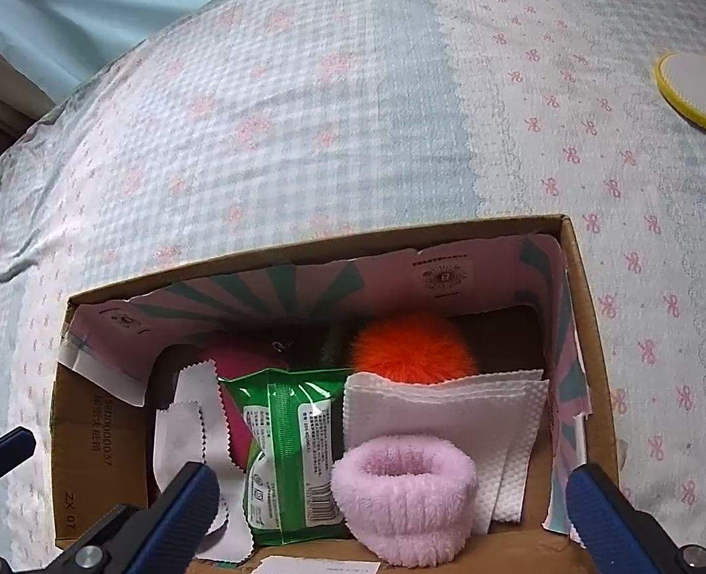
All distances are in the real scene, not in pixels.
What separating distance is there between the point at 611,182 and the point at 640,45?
0.203 metres

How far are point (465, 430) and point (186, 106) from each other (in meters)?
0.480

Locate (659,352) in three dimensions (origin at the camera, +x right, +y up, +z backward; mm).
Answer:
(191, -34, -203)

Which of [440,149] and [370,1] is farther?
[370,1]

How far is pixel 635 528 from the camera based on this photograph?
0.205ft

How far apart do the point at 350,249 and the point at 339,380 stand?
0.071 m

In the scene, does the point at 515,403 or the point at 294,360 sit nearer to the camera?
the point at 515,403

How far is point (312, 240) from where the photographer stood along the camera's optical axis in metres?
0.190

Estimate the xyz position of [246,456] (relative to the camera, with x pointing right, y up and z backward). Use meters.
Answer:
(-0.065, -0.099, -0.224)

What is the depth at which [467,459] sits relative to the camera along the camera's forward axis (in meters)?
0.178

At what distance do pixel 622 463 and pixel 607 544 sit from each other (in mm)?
159

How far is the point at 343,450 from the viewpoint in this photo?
0.689ft

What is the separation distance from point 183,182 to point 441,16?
0.323 m

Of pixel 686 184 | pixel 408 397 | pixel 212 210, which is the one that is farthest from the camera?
pixel 212 210

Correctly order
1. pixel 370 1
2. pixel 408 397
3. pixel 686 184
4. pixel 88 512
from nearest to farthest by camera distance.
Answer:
pixel 408 397 → pixel 88 512 → pixel 686 184 → pixel 370 1

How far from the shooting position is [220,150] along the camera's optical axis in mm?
393

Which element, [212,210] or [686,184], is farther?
[212,210]

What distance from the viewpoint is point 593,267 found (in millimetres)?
239

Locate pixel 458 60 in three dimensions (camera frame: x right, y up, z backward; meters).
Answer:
(0.093, 0.219, -0.339)

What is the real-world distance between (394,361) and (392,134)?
210mm

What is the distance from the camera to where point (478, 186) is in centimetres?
28.8

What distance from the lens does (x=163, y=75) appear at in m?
0.520

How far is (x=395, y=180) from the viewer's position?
1.022 feet
